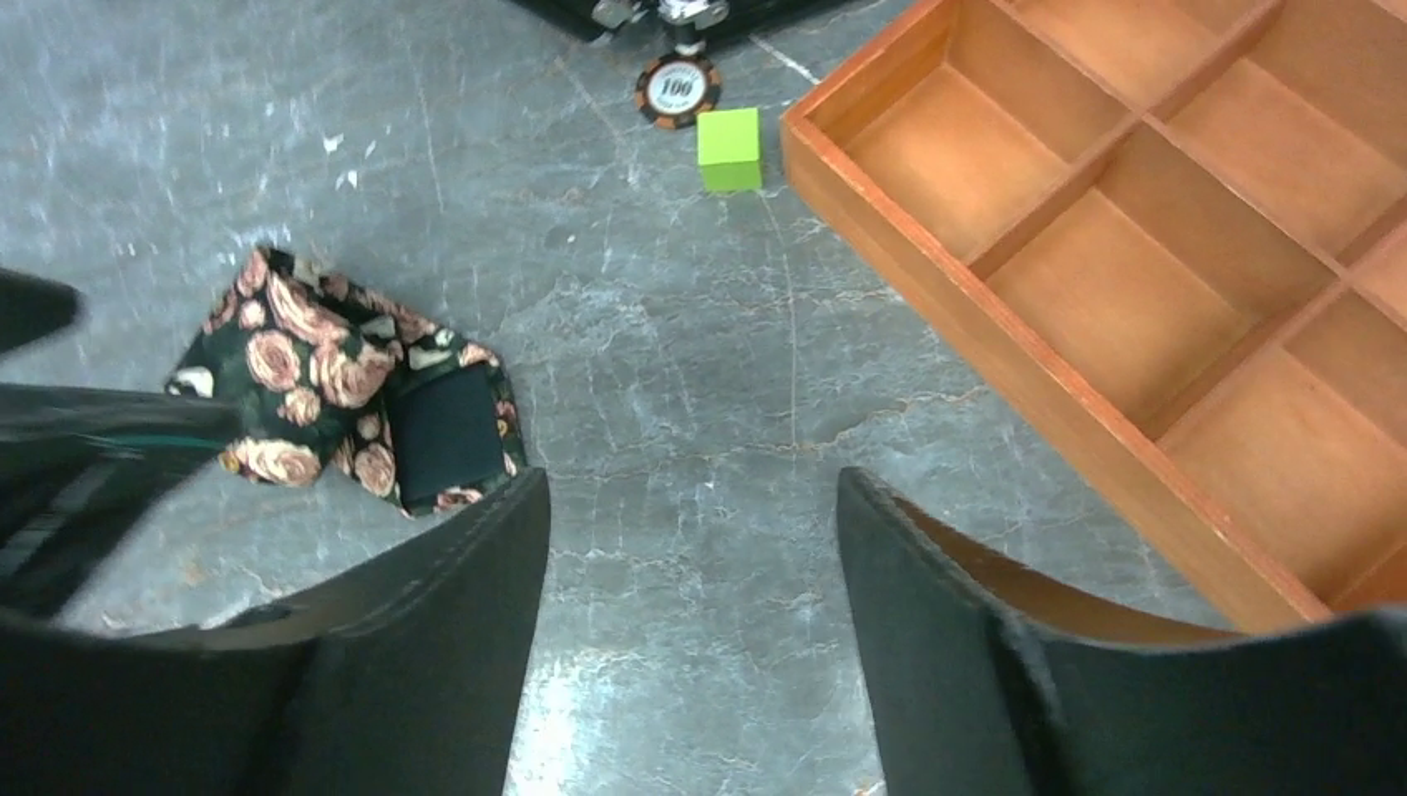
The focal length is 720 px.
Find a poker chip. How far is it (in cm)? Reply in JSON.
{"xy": [681, 82], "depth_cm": 33.0}
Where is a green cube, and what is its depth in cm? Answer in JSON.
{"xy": [730, 128], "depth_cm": 29.7}
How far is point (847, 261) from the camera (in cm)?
30.2
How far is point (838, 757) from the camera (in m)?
0.26
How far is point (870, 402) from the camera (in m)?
0.29
